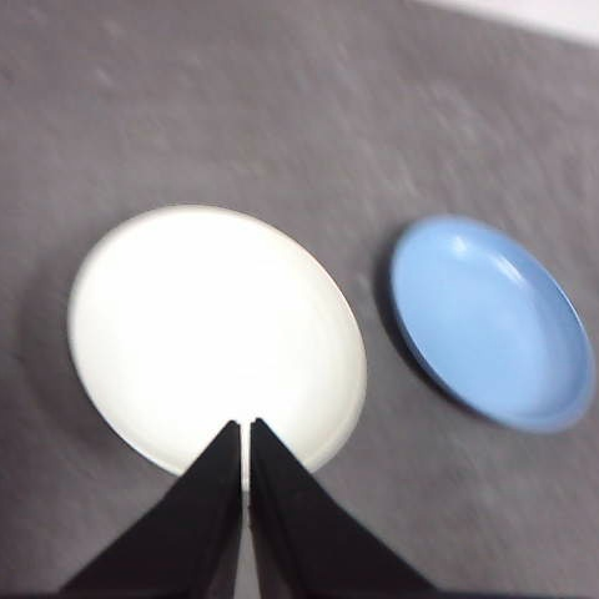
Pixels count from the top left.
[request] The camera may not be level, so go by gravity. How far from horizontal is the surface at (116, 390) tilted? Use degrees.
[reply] 33°
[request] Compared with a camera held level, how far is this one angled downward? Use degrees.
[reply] 49°
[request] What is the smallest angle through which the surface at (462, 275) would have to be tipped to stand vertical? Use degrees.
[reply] 89°
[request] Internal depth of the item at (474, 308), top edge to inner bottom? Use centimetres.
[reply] 1.8 centimeters
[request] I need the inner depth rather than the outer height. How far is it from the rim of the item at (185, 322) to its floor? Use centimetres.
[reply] 2.3 centimeters
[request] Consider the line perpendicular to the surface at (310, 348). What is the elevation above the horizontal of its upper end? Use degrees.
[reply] 66°
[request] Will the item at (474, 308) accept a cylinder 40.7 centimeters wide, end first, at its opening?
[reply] no
